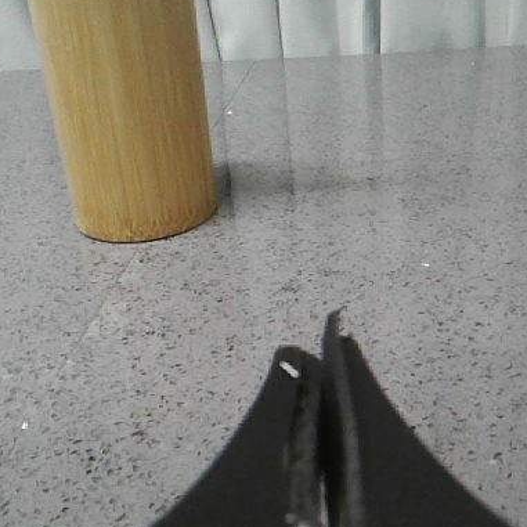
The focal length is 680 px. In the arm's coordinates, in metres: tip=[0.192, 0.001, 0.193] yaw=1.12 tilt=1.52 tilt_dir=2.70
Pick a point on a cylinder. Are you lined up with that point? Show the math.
Cylinder: pixel (126, 105)
Where the gripper would land, going straight down: below the image
Offset right in the image ≈ -0.094 m
Offset up in the image ≈ 0.231 m
Image right, in the arm's axes = (cos(yaw), sin(yaw)) = (cos(1.12), sin(1.12)) = (0.436, 0.900)
Image up, in the arm's axes = (-sin(yaw), cos(yaw)) = (-0.900, 0.436)
Move = offset right · image right + offset up · image up = -0.094 · (0.436, 0.900) + 0.231 · (-0.900, 0.436) = (-0.249, 0.016) m
Goal = tip + move = (0.192, 0.001) + (-0.249, 0.016) = (-0.057, 0.017) m
Distance to move = √((-0.249)² + 0.016²) = 0.250 m
Lined up (within 0.02 m)? 0.250 ≥ 0.02, so no
